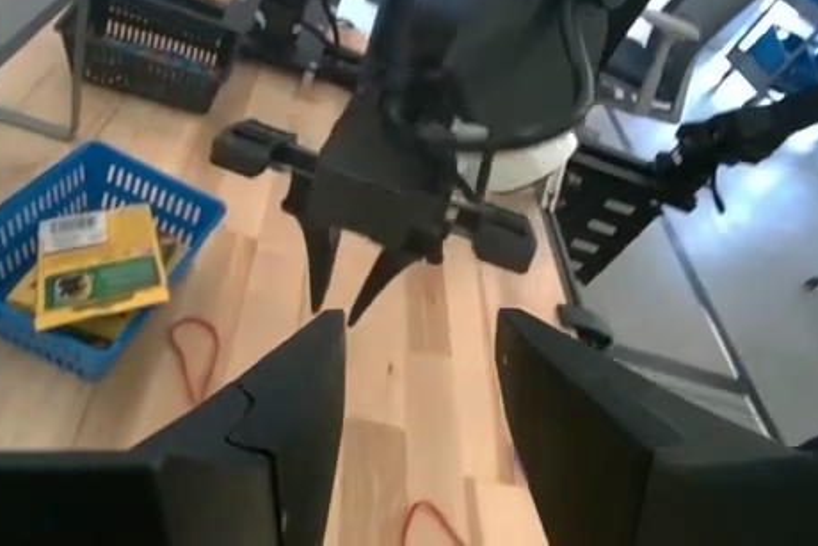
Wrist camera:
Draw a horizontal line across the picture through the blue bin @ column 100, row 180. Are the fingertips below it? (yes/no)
Yes.
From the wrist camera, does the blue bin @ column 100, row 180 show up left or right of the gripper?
From what I can see, left.
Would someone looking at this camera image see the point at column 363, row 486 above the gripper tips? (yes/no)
No.
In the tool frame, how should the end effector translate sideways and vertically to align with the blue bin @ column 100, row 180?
Move the gripper 0.216 m to the left and 0.055 m down.
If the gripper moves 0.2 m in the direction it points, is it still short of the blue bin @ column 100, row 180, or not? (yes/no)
Yes.
